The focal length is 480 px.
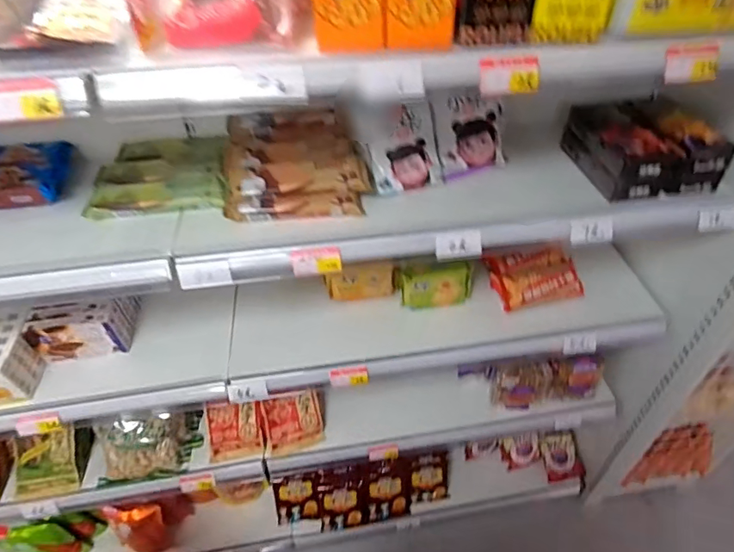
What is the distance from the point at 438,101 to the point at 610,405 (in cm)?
82.8

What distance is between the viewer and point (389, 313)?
1123 millimetres

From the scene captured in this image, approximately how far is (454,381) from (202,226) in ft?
2.43

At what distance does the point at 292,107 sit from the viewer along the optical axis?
0.55m

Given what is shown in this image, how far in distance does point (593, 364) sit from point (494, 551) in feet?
2.06

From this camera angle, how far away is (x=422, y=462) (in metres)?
1.34

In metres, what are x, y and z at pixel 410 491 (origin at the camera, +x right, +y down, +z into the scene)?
(0.128, 0.624, 1.343)

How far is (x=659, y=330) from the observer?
0.93m

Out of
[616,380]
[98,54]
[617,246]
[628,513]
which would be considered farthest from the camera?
[628,513]

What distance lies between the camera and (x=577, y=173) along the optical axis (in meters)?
0.78

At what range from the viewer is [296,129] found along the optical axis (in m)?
0.83

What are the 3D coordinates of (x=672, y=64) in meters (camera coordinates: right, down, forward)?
(0.366, -0.251, 0.555)

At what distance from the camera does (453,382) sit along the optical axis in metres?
1.21

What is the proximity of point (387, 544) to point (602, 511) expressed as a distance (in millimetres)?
624

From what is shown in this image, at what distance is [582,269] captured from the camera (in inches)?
40.08

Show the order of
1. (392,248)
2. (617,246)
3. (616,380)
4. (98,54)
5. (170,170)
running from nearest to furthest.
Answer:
1. (98,54)
2. (392,248)
3. (170,170)
4. (617,246)
5. (616,380)

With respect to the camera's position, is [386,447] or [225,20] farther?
[386,447]

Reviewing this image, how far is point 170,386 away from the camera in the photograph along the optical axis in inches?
34.77

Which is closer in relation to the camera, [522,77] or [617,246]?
[522,77]

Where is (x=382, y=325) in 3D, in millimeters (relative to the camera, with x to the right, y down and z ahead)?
(41, 121, 1140)

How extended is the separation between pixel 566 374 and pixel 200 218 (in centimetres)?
86.1

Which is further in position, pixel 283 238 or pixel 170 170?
pixel 170 170

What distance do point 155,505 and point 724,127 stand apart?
1.50m
